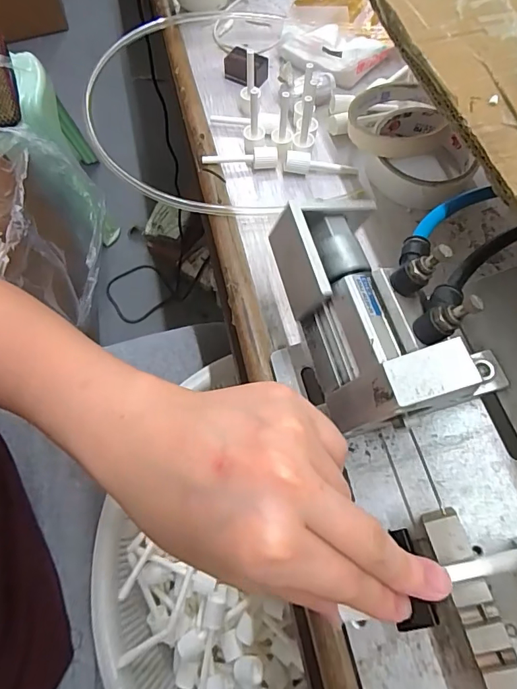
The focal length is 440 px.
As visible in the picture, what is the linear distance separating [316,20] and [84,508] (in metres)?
0.516

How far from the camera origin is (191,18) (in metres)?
0.404

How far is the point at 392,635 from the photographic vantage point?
251mm

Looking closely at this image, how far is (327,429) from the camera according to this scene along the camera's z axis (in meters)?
0.208

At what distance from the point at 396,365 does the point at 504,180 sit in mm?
100

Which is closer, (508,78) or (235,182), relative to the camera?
(508,78)

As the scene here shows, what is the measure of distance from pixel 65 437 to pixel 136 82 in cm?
153.7

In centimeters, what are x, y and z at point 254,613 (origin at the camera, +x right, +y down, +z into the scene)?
(-0.6, 23.4, 47.4)

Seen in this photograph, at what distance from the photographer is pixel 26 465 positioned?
407 mm

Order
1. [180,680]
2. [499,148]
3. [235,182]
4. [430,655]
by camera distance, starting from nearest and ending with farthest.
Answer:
[499,148]
[430,655]
[235,182]
[180,680]

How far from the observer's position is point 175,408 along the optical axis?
0.203 metres

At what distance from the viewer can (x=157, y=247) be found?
1096 mm

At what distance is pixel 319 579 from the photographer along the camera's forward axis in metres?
0.178

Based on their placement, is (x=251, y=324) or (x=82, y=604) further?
(x=82, y=604)

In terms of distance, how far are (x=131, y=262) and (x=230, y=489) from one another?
107.4 cm

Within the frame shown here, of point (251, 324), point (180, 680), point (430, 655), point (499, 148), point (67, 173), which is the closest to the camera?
point (499, 148)

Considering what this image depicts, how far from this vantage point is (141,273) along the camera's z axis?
1143 millimetres

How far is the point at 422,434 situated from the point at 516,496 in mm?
48

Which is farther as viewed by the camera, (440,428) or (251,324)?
(251,324)

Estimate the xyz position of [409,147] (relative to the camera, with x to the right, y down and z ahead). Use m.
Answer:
(0.118, -0.156, 0.323)

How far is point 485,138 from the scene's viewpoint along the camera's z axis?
0.206m

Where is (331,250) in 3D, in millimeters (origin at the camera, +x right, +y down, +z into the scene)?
(42, -58, 253)

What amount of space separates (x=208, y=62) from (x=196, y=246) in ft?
2.272
